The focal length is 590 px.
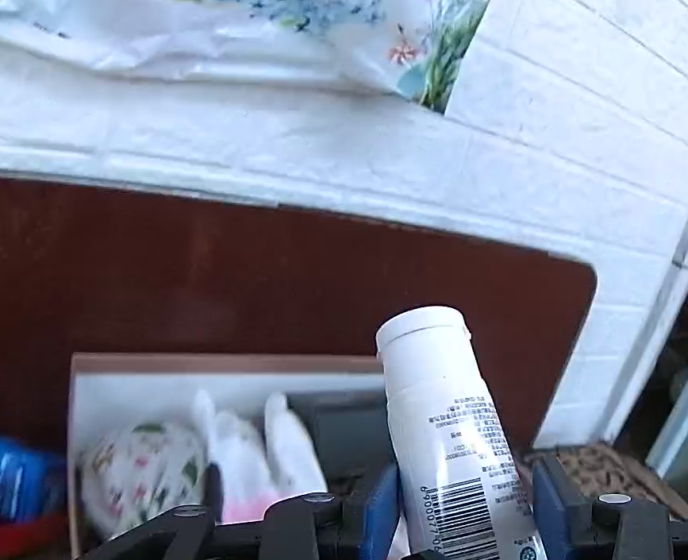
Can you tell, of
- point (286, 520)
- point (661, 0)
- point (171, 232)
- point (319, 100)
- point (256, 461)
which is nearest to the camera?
point (286, 520)

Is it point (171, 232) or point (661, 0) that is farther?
point (661, 0)

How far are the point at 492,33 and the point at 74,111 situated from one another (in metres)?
0.341

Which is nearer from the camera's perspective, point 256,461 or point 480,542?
point 480,542

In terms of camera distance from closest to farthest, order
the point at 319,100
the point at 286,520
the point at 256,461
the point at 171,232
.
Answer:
the point at 286,520
the point at 256,461
the point at 171,232
the point at 319,100

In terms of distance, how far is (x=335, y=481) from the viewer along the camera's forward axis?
38.2 centimetres

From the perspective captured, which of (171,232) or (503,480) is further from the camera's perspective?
(171,232)

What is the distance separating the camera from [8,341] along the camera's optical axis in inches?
14.85

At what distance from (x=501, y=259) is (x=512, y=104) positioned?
5.68 inches

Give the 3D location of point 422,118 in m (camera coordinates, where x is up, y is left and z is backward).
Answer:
(0.135, -0.062, -0.483)

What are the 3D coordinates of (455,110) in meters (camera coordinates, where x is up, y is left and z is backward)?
(0.147, -0.092, -0.492)

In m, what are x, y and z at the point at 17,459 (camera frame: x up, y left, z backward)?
(-0.112, 0.229, -0.348)

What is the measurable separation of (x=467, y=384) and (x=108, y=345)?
0.331 m

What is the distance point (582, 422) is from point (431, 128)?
1.701 feet

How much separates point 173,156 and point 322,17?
141 mm

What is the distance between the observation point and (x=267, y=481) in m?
0.357

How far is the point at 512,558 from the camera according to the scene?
125mm

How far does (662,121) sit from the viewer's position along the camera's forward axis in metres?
0.604

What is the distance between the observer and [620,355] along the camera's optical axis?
761 mm

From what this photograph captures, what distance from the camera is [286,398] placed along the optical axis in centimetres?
44.1

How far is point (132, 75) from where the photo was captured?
35.6cm

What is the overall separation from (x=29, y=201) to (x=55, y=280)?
0.191 feet

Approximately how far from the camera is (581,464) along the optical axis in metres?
0.630
